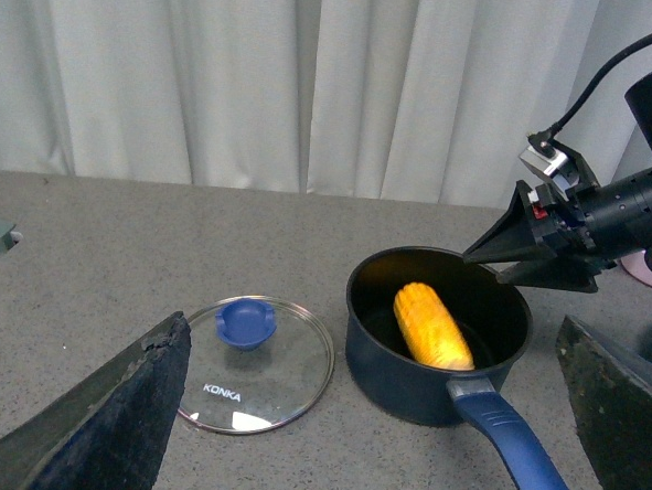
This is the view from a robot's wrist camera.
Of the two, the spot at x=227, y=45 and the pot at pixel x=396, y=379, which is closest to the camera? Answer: The pot at pixel x=396, y=379 is closer to the camera.
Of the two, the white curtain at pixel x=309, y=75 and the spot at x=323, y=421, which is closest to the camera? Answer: The spot at x=323, y=421 is closer to the camera.
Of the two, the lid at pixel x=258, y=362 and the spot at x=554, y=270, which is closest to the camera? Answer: The spot at x=554, y=270 is closer to the camera.
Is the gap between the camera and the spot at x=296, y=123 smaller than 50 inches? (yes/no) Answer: yes
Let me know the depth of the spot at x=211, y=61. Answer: Depth: 64.1 centimetres.
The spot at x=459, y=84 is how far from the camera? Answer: Approximately 62.4 centimetres.
